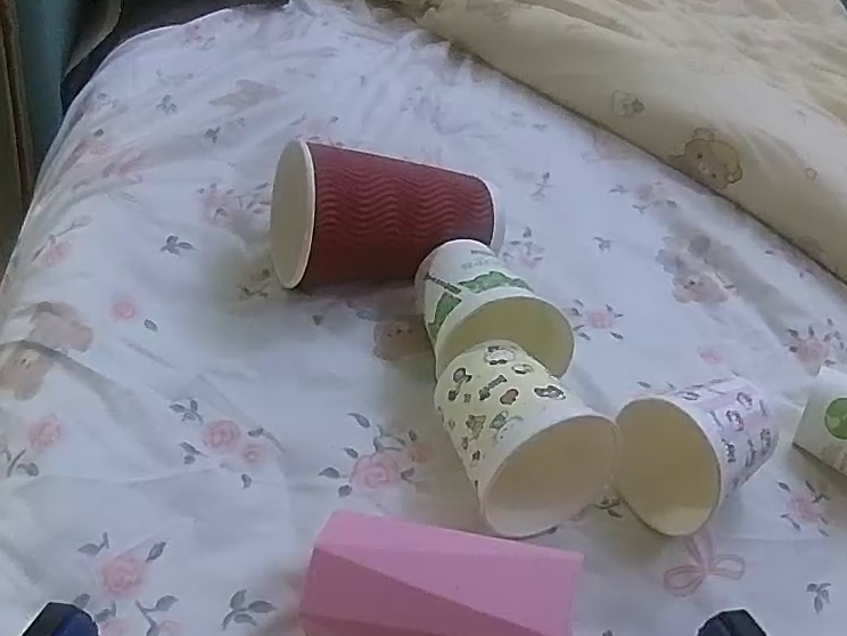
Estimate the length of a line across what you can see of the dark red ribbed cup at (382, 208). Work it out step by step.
Physical size ≈ 7.5 cm
Edge pixels: (382, 155), (382, 285)
Apparent size = 285 - 155 = 130 px
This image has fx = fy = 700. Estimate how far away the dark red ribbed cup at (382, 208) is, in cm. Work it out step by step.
Distance from the camera = focal length × physical size / apparent size = 700 × 7.5 / 130 = 40.4 cm
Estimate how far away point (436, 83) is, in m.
0.61
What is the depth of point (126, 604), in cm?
25.5
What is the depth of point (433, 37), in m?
0.70
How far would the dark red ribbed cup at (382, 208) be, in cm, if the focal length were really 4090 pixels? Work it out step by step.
Distance from the camera = focal length × physical size / apparent size = 4090 × 7.5 / 130 = 236.0 cm
